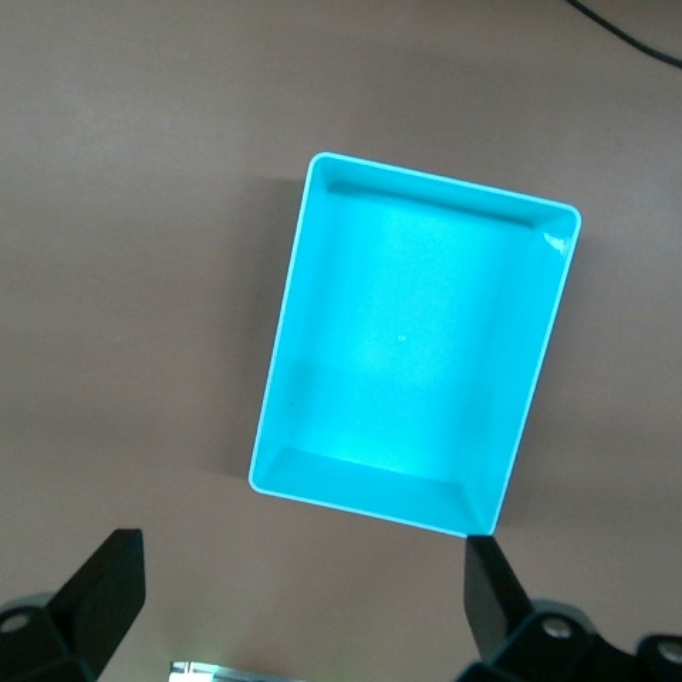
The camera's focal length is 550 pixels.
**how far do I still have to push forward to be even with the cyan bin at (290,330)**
380 mm.

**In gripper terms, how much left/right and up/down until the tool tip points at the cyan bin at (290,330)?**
Left 39 mm, up 29 mm.

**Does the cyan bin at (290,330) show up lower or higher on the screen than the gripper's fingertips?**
Higher.

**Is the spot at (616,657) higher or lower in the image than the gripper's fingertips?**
Lower.

